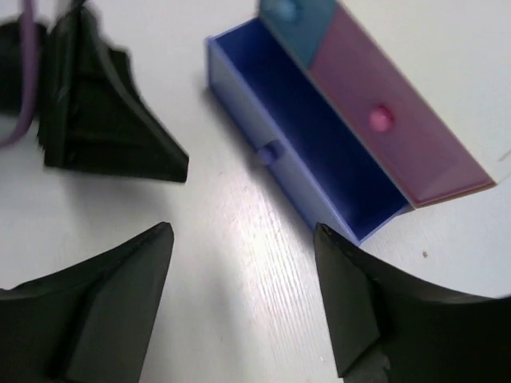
- Before grasping the pink drawer near (x=432, y=167), should you move the gripper right?
- Yes
- Fingertips to the small pink knob near (x=380, y=117): how far?
- approx 14.3 centimeters
- How much reach is still needed along the approach axis to get level with the pink drawer near (x=432, y=167)?
- 6.9 centimeters or so.
